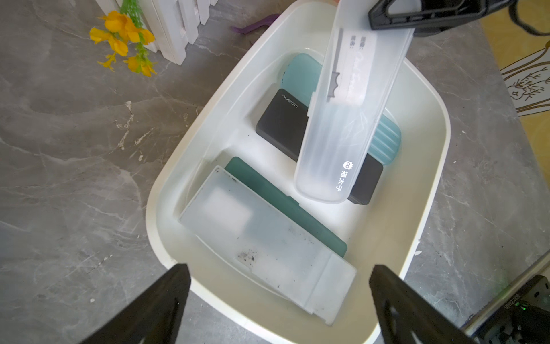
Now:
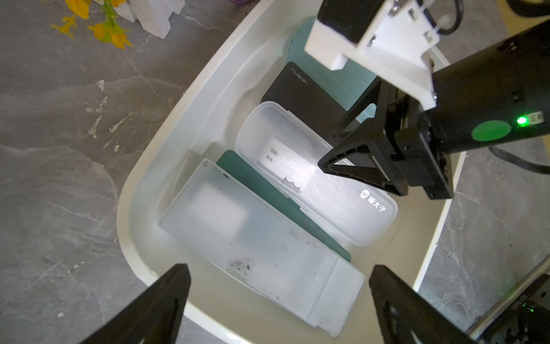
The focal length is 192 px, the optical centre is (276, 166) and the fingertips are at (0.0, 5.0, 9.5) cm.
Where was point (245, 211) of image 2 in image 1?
[251, 210]
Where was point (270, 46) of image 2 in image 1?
[268, 72]
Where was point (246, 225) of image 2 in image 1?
[251, 222]
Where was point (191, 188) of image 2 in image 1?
[205, 190]
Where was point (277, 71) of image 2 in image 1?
[271, 96]
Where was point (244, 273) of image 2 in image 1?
[249, 263]
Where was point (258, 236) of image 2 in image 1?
[261, 232]
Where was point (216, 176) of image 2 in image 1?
[226, 180]
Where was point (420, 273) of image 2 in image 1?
[404, 266]
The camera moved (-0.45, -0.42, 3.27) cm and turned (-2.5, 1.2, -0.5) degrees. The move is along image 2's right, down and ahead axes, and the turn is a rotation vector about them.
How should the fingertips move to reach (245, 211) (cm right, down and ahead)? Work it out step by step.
Match in image 1: (251, 210)
Lens distortion: small
Without the rotation = (251, 210) rotated by (2.5, -1.2, 0.5) degrees = (247, 201)
Disparity in y = 201 - 211 = -10 px
Pixels from centre = 201 - 166 = 35 px
Depth = (focal length * move down - pixels from centre * move ahead) / disparity = (192 * (-0.42) - 35 * 3.27) / (-10) = (-80.64 - 114.45) / (-10) = -195.09 / (-10) = 19.5 cm
Right of the camera: about -3.1 cm
Down from the camera: about 4.2 cm
From the fingertips = (right, down, depth) - fingertips = (-3.1, 4.2, 19.5) - (0.0, 5.0, 9.5) = (-3.1, -0.8, 10.0) cm
Between the fingers? no
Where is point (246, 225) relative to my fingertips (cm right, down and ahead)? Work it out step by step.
Match in image 1: (251, 222)
Lens distortion: small
Without the rotation = (251, 222) rotated by (2.5, -1.2, 0.5) degrees = (247, 213)
Disparity in y = 213 - 225 = -12 px
Pixels from centre = 213 - 166 = 47 px
Depth = (focal length * move down - pixels from centre * move ahead) / disparity = (192 * (-0.42) - 47 * 3.27) / (-12) = (-80.64 - 153.69) / (-12) = -234.33 / (-12) = 19.5 cm
Right of the camera: about -3.1 cm
Down from the camera: about 5.6 cm
From the fingertips = (right, down, depth) - fingertips = (-3.1, 5.6, 19.5) - (0.0, 5.0, 9.5) = (-3.1, 0.6, 10.0) cm
Between the fingers? no
